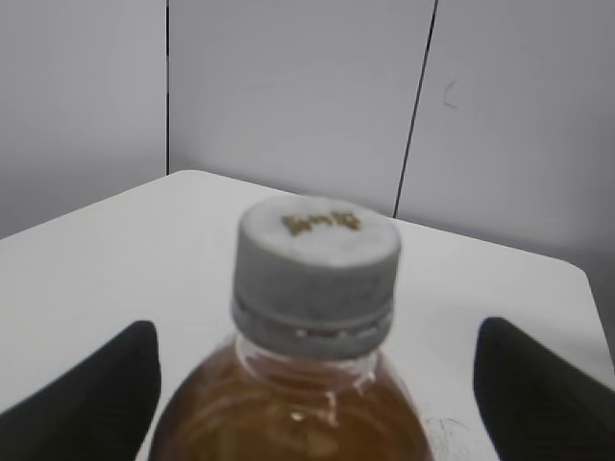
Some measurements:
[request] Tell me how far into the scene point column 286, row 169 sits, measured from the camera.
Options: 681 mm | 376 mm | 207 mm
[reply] 681 mm
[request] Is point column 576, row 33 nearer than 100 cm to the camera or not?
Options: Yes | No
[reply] Yes
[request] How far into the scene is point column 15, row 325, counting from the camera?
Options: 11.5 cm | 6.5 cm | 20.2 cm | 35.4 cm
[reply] 35.4 cm
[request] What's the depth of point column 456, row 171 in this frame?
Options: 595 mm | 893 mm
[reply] 595 mm
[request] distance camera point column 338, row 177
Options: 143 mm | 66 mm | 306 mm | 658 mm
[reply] 658 mm
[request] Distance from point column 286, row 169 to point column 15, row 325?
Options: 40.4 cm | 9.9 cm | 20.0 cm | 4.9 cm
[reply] 40.4 cm
